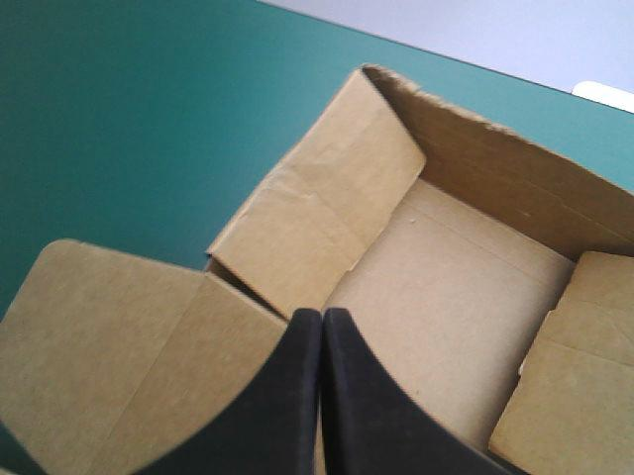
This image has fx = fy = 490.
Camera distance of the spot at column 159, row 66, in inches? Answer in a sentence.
Measured from the camera, the spot at column 159, row 66 is 19.6 inches away.
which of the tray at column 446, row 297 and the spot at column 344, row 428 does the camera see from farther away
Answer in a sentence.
Of the tray at column 446, row 297 and the spot at column 344, row 428, the more distant from the viewpoint is the tray at column 446, row 297.
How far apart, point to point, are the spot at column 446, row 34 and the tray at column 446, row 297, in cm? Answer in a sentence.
Measured point to point, the spot at column 446, row 34 and the tray at column 446, row 297 are 29.3 centimeters apart.
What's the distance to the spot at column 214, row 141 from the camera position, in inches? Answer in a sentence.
The distance between the lens and the spot at column 214, row 141 is 18.5 inches.
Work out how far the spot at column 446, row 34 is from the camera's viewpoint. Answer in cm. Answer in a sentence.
Along the camera's viewing axis, the spot at column 446, row 34 is 52.8 centimeters out.
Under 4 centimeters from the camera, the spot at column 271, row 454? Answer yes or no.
No
